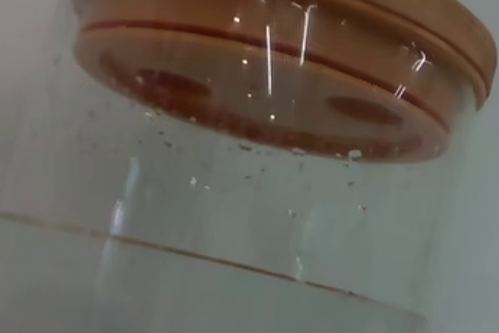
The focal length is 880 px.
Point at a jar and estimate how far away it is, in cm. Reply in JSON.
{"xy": [260, 71], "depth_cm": 25.8}
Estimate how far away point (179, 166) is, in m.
0.352
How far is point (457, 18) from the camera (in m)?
0.255
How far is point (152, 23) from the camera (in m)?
0.249
